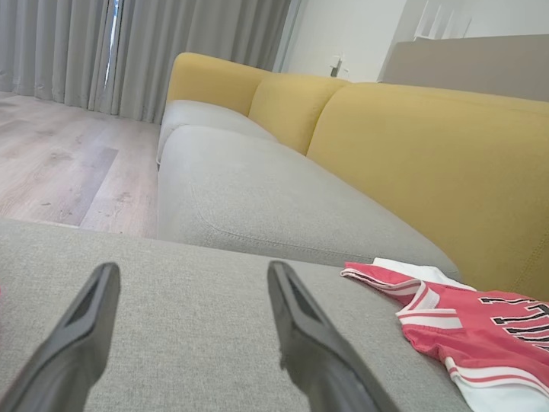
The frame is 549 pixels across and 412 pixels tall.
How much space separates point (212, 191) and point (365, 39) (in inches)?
67.43

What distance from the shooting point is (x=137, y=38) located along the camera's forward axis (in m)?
3.209

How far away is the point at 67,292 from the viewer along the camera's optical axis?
25.7 centimetres

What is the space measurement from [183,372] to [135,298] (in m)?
0.084

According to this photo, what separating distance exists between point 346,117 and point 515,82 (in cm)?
48.7

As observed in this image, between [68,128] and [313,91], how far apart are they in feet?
5.402

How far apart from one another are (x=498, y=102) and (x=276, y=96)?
143.8 centimetres

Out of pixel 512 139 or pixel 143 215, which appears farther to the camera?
pixel 143 215

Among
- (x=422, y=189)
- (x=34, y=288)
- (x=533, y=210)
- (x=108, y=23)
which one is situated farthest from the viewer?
(x=108, y=23)

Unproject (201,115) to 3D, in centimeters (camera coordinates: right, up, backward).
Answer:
(-36.2, 45.1, -187.4)

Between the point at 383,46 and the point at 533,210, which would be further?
the point at 383,46

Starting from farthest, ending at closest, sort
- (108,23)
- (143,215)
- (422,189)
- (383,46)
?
1. (108,23)
2. (383,46)
3. (143,215)
4. (422,189)

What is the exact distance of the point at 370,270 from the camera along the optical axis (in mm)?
499

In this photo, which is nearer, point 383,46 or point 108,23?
point 383,46

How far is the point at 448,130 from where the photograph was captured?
1008 millimetres

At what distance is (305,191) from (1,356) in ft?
2.438

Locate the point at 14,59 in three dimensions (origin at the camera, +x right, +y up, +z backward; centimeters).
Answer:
(-223.9, 131.2, -295.2)

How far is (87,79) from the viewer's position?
3.185 metres

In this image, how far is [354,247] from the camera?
701 millimetres

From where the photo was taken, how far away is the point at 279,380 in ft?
0.809

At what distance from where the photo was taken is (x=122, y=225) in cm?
124.0

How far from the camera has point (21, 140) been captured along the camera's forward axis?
181.3 cm

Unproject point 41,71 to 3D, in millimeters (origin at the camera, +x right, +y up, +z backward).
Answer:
(-2031, 1210, -3045)
